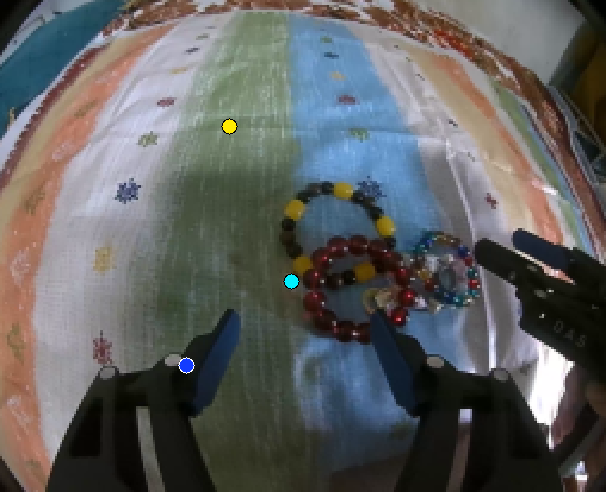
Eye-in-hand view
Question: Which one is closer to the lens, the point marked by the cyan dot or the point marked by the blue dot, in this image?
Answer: The point marked by the blue dot

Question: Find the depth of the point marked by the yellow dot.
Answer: 185 millimeters

